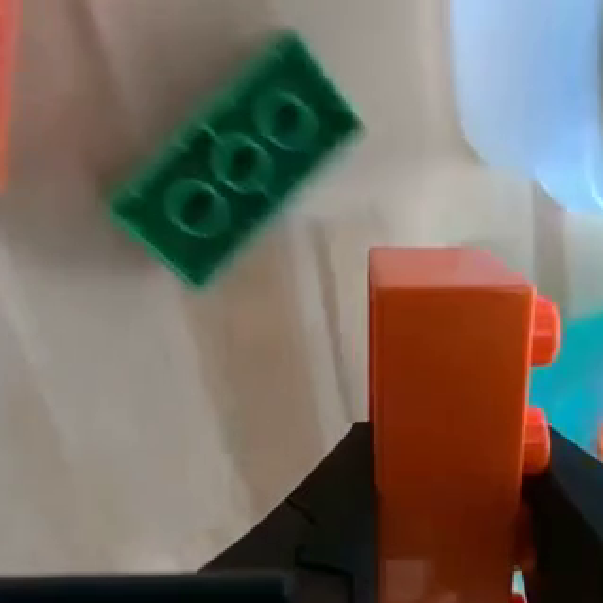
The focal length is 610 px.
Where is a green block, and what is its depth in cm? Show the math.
Position in the image: (254, 142)
Opposite edges: (150, 248), (323, 74)
Apparent size = √((323 - 150)² + (248 - 74)²) = 245 px
Real size ≈ 6.3 cm
Depth = focal length · real size / apparent size = 610 · 6.3 / 245 = 15.7 cm
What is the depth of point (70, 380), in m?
0.177
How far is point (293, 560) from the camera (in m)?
0.061
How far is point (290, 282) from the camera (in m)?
0.199
